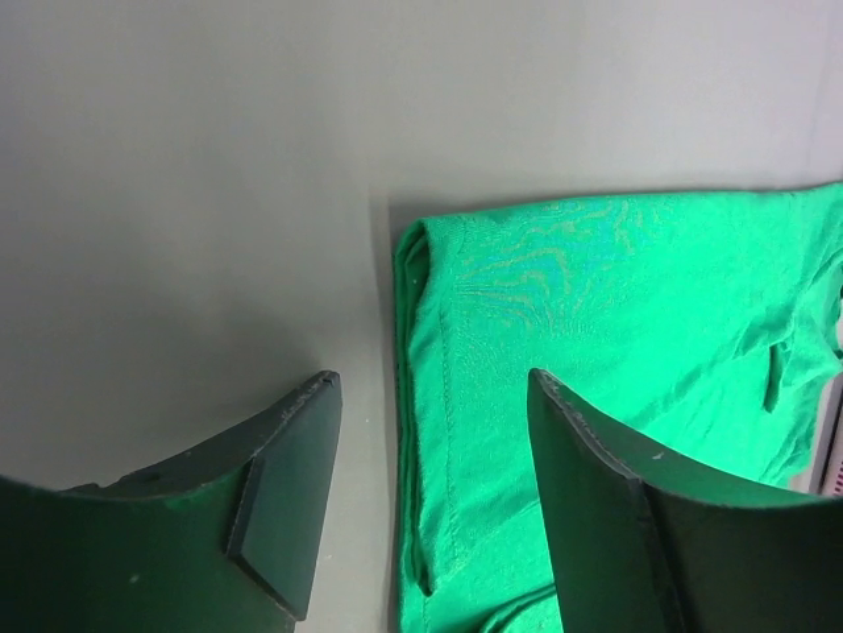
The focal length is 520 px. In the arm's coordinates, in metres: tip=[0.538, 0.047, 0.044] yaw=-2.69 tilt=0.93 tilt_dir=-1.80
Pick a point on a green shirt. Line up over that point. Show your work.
Green shirt: pixel (593, 343)
Going straight down, the gripper lands at: (394, 369)
Error right in the picture ~ 0.115 m
Error up in the picture ~ -0.011 m (as if seen from straight overhead; perspective puts the point's pixel above the landing spot)
Picture right, in the arm's axes = (cos(yaw), sin(yaw)) = (cos(-2.69), sin(-2.69)) = (-0.900, -0.436)
Picture up, in the arm's axes = (-sin(yaw), cos(yaw)) = (0.436, -0.900)
Move = error right * picture right + error up * picture up = 0.115 * (-0.900, -0.436) + (-0.011) * (0.436, -0.900) = (-0.108, -0.040) m
Goal = tip + move = (0.538, 0.047) + (-0.108, -0.040) = (0.430, 0.007) m
Distance to move = sqrt((-0.108)**2 + (-0.040)**2) = 0.115 m
Lined up already (within 0.02 m)? 0.115 >= 0.02, so no
